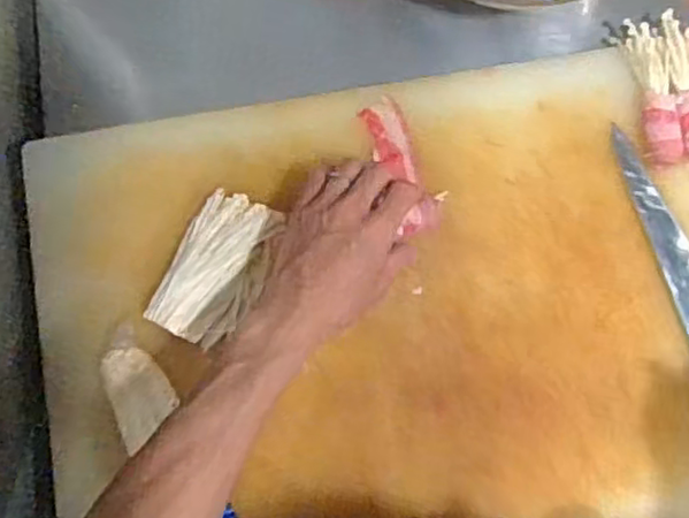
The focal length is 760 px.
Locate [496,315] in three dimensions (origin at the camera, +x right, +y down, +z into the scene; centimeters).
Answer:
(12.6, 4.7, 63.1)

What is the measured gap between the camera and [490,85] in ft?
2.08

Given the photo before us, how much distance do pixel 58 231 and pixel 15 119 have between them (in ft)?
0.41

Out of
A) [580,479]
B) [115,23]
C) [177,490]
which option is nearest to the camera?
[177,490]

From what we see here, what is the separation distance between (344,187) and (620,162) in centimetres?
23.5

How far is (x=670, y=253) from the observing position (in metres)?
0.60

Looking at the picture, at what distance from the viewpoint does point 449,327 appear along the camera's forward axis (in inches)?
24.90

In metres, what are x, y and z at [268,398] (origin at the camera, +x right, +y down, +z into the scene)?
(-0.049, 0.090, 0.493)

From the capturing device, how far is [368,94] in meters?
0.64

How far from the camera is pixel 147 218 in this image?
652 mm

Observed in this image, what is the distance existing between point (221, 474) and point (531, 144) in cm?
36.5

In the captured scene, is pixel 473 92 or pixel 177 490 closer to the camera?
pixel 177 490

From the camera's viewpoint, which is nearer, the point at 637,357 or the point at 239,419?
the point at 239,419

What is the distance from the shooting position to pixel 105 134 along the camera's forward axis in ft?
2.10

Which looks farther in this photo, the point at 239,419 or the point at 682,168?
the point at 682,168

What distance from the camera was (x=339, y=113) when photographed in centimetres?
64.8

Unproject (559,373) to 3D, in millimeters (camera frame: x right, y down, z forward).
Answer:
(176, 93, 621)

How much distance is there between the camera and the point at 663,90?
1.988 feet

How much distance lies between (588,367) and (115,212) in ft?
1.36

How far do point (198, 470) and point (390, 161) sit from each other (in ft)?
1.01

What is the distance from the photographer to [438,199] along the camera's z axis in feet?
2.03

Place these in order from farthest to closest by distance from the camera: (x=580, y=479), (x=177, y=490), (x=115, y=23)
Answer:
(x=115, y=23) → (x=580, y=479) → (x=177, y=490)

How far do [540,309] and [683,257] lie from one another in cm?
11.9
